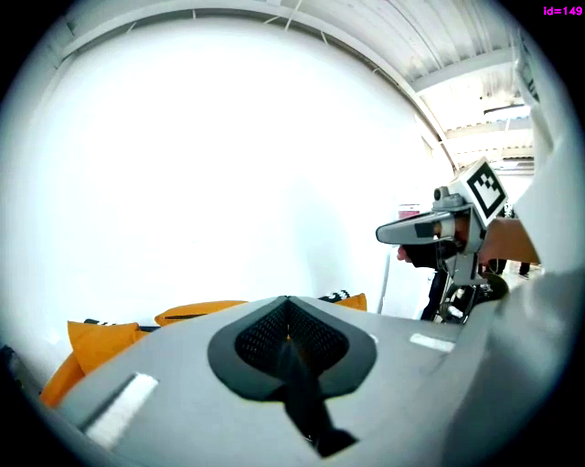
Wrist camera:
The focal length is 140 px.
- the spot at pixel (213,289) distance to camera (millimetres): 517
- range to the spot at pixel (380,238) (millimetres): 171
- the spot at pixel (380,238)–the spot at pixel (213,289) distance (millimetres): 620
